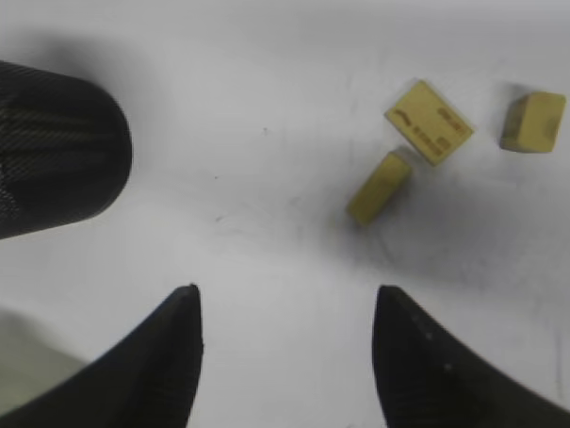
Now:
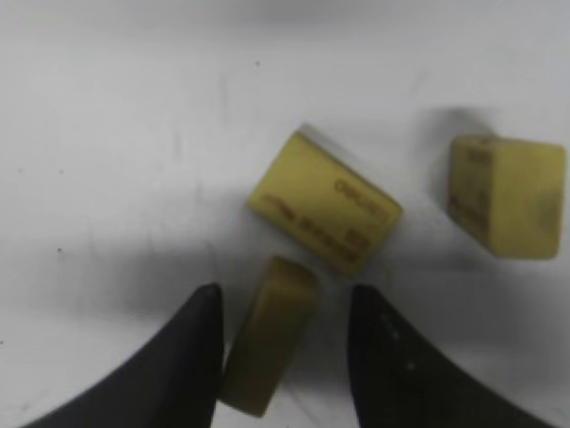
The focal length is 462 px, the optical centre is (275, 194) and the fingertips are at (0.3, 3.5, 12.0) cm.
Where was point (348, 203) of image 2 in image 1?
[443, 121]
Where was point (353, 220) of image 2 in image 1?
[444, 131]
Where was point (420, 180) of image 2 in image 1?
[487, 120]
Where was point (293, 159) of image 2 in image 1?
[416, 93]
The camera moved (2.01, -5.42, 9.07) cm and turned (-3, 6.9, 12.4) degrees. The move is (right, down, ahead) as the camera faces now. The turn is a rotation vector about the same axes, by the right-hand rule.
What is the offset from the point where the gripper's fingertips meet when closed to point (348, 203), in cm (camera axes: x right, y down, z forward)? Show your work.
In image 1: (443, 121)
Lens distortion: small
Without the rotation = (443, 121) rotated by (3, -6.9, -12.4) degrees = (363, 71)
Shift in y = 71 - 203 = -132 px
Pixels from centre = 71 - 194 = -123 px
Depth = (focal length * move down - pixels from centre * move ahead) / shift = (462 * (-5.42) - (-123) * 9.07) / (-132) = (-2504.04 - (-1115.61)) / (-132) = -1388.43 / (-132) = 10.5 cm
Right of the camera = (x - centre x) * depth / focal length = (348 - 275) * 10.5 / 462 = 1.7 cm
Down from the camera = (y - centre y) * depth / focal length = (203 - 194) * 10.5 / 462 = 0.2 cm
From the fingertips = (right, down, depth) - fingertips = (1.7, 0.2, 10.5) - (0.3, 3.5, 12.0) = (1.4, -3.3, -1.5) cm
Would closing now pinch that exact spot? no
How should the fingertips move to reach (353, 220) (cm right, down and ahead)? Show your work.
In image 1: (444, 131)
Lens distortion: small
Without the rotation = (444, 131) rotated by (3, -6.9, -12.4) degrees = (366, 81)
Shift in y = 81 - 220 = -139 px
Pixels from centre = 81 - 194 = -113 px
Depth = (focal length * move down - pixels from centre * move ahead) / shift = (462 * (-5.42) - (-113) * 9.07) / (-139) = (-2504.04 - (-1024.91)) / (-139) = -1479.13 / (-139) = 10.6 cm
Right of the camera = (x - centre x) * depth / focal length = (353 - 275) * 10.6 / 462 = 1.8 cm
Down from the camera = (y - centre y) * depth / focal length = (220 - 194) * 10.6 / 462 = 0.6 cm
From the fingertips = (right, down, depth) - fingertips = (1.8, 0.6, 10.6) - (0.3, 3.5, 12.0) = (1.5, -2.9, -1.4) cm
Would closing now pinch that exact spot? no
